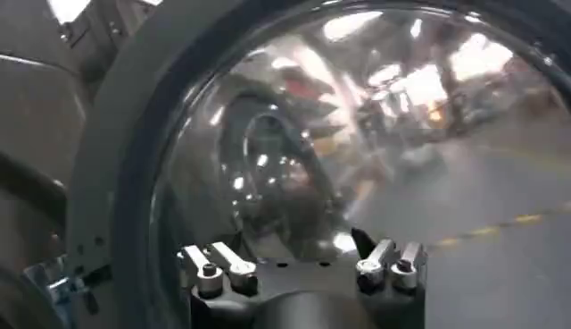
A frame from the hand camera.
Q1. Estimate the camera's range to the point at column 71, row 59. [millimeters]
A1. 397 millimeters

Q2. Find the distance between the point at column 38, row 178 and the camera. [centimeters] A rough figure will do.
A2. 29 centimeters

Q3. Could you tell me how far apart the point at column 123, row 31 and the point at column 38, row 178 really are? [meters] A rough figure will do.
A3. 0.28 meters

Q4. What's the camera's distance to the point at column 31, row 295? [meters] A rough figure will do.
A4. 0.25 meters

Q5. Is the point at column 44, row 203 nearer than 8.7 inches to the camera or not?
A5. No

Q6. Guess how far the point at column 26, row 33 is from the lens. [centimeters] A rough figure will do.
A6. 35 centimeters

